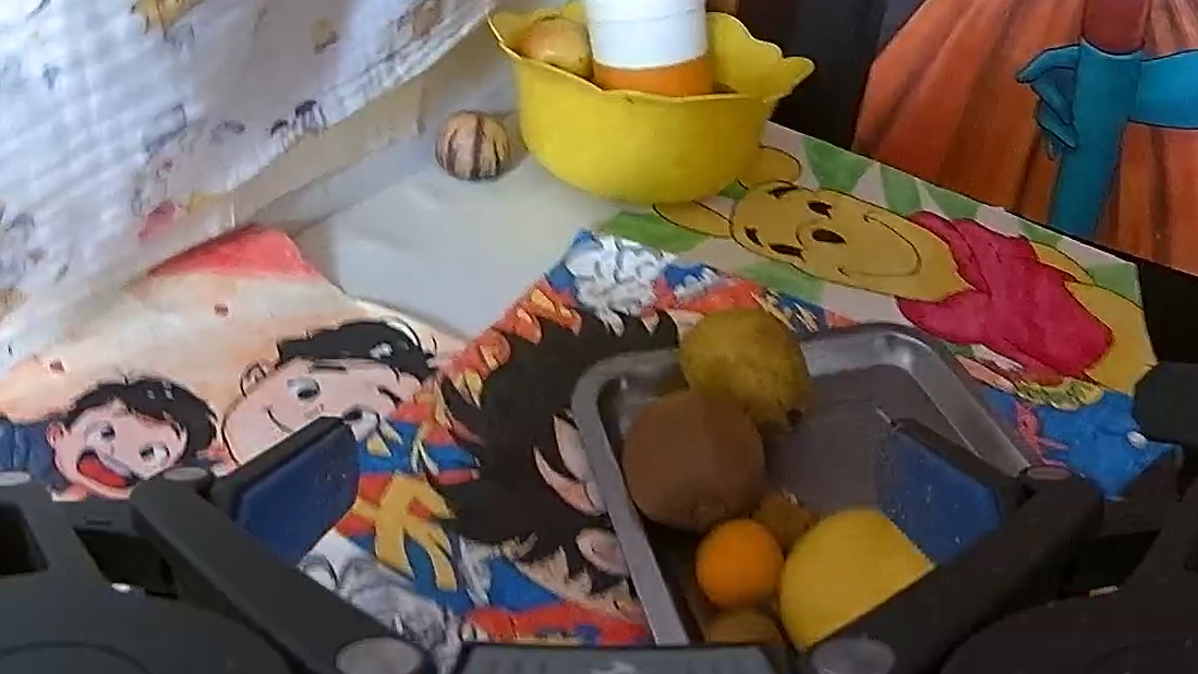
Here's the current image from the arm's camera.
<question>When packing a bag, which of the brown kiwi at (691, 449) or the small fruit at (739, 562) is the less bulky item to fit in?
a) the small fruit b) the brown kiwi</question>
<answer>a) the small fruit</answer>
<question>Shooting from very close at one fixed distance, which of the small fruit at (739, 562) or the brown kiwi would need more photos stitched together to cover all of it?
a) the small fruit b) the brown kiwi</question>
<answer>b) the brown kiwi</answer>
